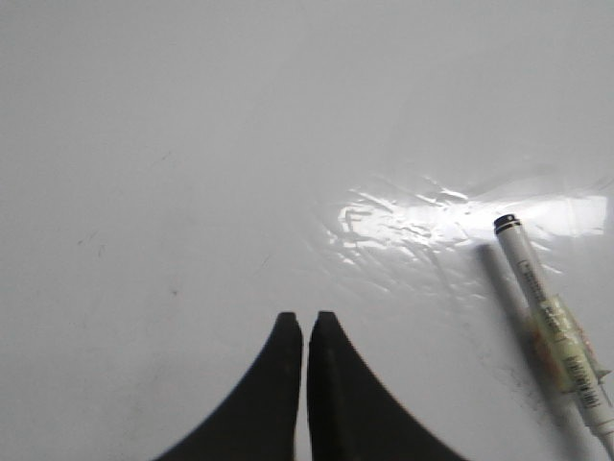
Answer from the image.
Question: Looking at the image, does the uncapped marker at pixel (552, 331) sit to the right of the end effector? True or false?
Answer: true

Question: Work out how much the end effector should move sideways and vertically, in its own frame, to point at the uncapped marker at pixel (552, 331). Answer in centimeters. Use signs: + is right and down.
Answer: 12.7, 7.1

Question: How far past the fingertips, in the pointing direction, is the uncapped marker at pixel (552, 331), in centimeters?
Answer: 10.8

